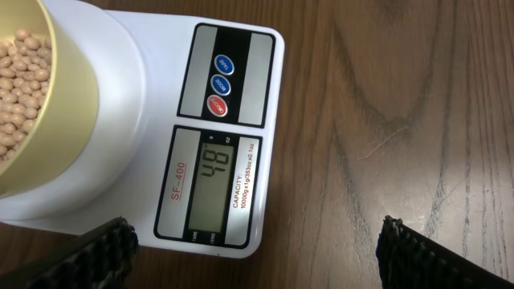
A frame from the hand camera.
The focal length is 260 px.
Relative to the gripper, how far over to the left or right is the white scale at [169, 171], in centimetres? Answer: Just about 5 centimetres left.
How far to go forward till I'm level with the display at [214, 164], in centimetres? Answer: 7 centimetres ahead.
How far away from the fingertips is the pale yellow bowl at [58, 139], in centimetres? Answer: Roughly 10 centimetres.
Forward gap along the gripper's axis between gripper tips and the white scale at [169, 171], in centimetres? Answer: 6 centimetres.
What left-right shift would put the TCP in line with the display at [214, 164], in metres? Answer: 0.03 metres left or so.
